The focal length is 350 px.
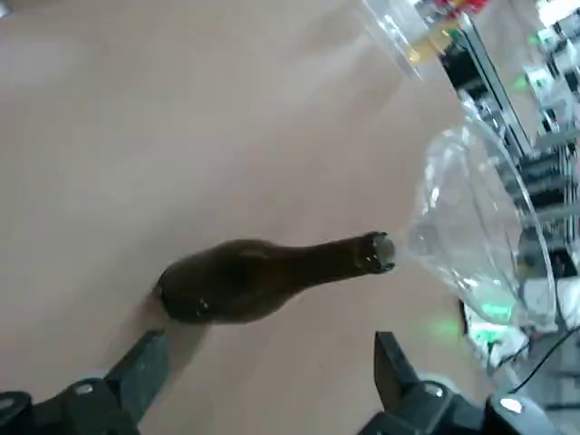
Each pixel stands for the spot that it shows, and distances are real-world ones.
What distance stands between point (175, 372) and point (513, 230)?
376 millimetres

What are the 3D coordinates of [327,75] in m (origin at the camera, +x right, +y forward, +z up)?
(0.078, 0.756, 0.317)

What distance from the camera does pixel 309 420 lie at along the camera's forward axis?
0.52 metres

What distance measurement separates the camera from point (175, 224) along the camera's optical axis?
45.5 centimetres

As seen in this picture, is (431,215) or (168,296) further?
(168,296)

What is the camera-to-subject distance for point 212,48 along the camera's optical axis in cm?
56.6

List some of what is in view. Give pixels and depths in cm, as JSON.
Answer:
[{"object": "bottle", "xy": [246, 279], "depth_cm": 31.9}, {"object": "table", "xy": [226, 118], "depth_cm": 54.9}]

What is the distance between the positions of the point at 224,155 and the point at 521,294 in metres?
0.43

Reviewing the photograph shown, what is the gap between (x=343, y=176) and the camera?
0.71 metres

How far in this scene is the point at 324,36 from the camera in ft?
2.58

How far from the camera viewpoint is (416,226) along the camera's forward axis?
226mm

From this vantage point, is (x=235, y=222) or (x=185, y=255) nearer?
(x=185, y=255)

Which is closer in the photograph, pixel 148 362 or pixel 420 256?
pixel 148 362

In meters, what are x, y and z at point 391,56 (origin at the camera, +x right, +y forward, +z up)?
(0.279, 0.981, 0.466)

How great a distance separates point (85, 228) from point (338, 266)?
29.3 cm

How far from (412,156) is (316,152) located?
14.51 inches

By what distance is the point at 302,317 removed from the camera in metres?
0.55

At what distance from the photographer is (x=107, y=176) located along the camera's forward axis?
41.3 centimetres
